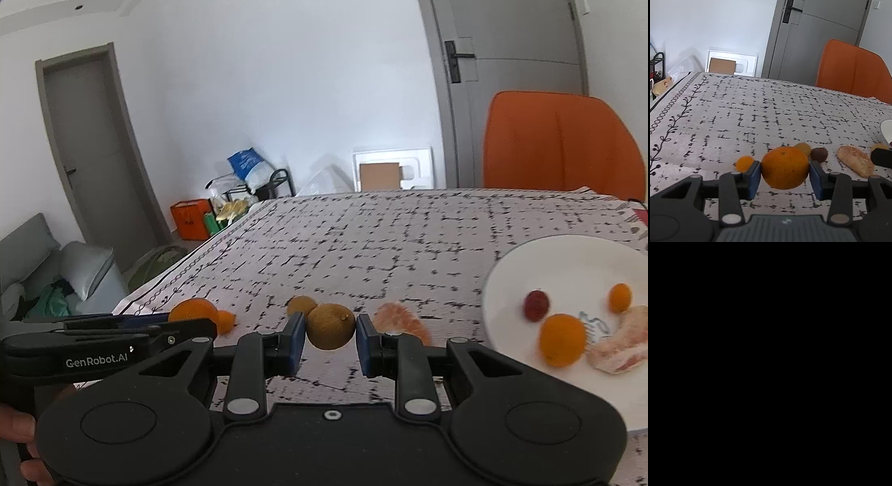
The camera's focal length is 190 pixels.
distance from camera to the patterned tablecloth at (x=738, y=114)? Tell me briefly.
Its depth is about 32.6 centimeters.
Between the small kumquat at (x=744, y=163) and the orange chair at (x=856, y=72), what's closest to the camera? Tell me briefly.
The small kumquat is nearer.
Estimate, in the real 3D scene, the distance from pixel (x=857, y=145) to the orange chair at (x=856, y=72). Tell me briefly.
About 63.0 centimeters apart.
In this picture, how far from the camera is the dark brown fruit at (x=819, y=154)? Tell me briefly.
Its depth is about 25.1 centimeters.
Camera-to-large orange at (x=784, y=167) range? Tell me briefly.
13.7 centimeters, roughly.
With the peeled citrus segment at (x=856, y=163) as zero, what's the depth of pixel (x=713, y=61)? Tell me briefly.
131.9 centimeters farther.
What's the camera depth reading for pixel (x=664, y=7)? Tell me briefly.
127.9 centimeters from the camera.
